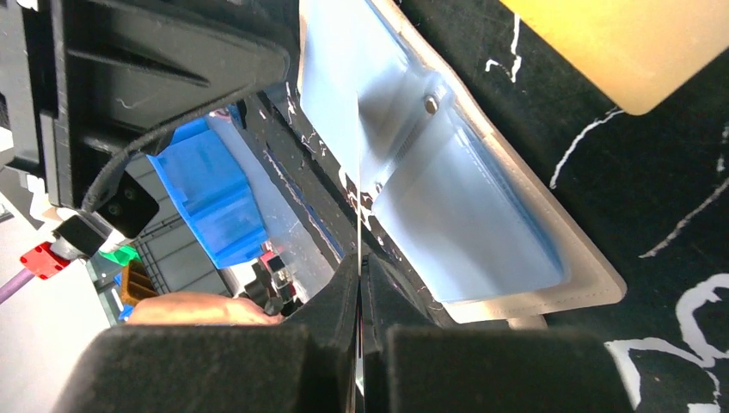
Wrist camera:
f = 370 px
camera proximity the spot at pixel (427, 70) vs the spot at pixel (708, 298) ... spot at pixel (708, 298)
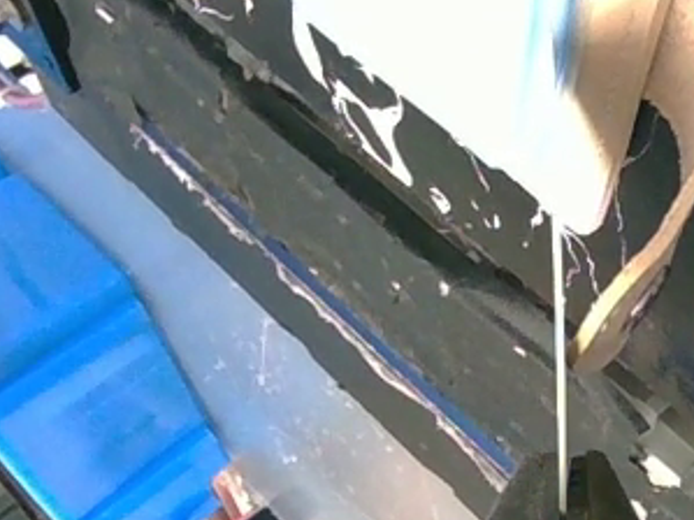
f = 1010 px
camera proximity the spot at pixel (342, 212) vs the spot at pixel (114, 470) ... spot at pixel (342, 212)
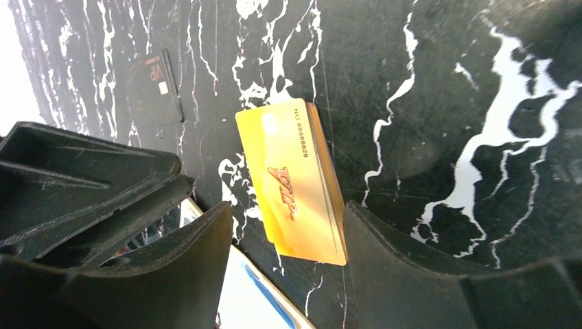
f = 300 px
camera proximity the spot at pixel (539, 149) vs the spot at pixel (46, 139) ... spot at pixel (539, 149)
